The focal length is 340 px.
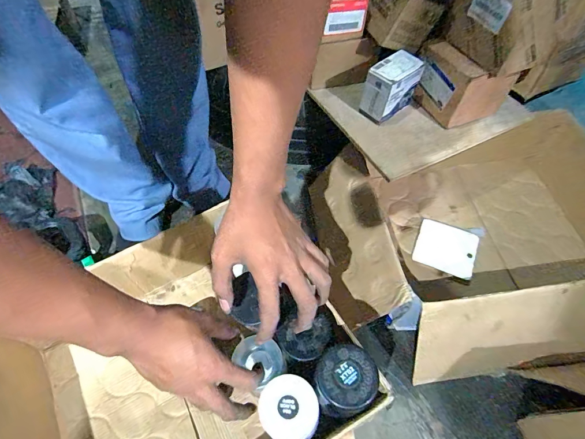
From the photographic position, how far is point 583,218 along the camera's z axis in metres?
0.679

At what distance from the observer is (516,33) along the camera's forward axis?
44.9cm

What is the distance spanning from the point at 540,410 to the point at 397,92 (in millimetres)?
499

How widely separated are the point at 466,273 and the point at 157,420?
55.6 centimetres

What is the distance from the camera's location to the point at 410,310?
1.640 ft

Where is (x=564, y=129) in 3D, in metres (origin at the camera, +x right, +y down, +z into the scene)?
(0.548, -0.181, 0.701)

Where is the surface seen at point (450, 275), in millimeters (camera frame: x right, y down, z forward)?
(284, 101, 622)

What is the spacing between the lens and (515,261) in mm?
645

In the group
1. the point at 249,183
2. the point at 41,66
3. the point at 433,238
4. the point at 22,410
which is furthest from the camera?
the point at 433,238

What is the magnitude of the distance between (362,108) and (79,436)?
663 millimetres

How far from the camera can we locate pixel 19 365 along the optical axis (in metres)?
0.466

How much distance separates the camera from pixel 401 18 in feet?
1.675

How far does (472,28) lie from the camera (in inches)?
19.79

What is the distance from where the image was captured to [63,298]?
0.809 feet

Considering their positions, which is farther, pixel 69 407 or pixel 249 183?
pixel 69 407

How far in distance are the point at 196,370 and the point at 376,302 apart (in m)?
0.292

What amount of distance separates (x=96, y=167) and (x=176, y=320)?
1.072ft

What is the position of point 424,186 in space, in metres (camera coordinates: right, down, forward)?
(0.291, -0.073, 0.758)

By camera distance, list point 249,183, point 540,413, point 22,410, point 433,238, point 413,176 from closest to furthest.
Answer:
1. point 249,183
2. point 22,410
3. point 540,413
4. point 433,238
5. point 413,176

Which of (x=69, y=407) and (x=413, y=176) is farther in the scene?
(x=413, y=176)

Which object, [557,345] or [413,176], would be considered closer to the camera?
[557,345]

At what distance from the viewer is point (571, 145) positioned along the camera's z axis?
69.1cm

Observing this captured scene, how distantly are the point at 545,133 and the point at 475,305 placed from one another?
49.1 centimetres
